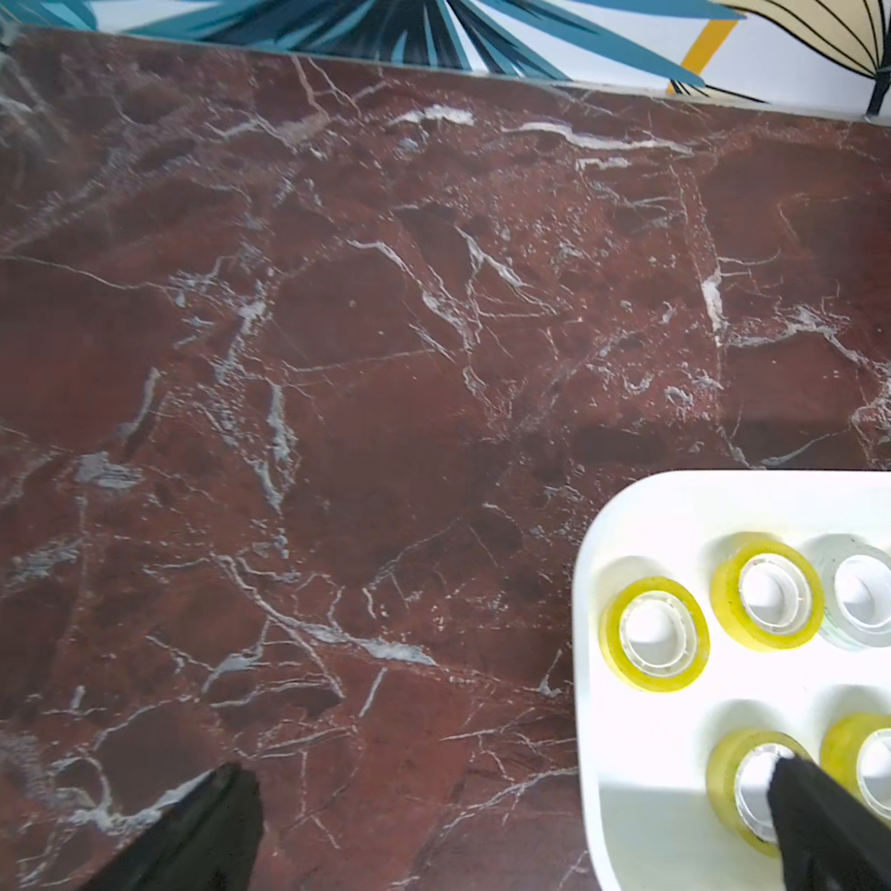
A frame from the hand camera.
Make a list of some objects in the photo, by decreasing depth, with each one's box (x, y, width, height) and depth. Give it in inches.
1. yellow tape roll: [711, 535, 113, 116], 10.3 in
2. yellow plastic object: [710, 535, 115, 116], 10.0 in
3. yellow tape roll: [600, 577, 110, 116], 10.0 in
4. yellow plastic object: [600, 577, 110, 116], 9.6 in
5. yellow tape roll: [706, 729, 102, 127], 9.5 in

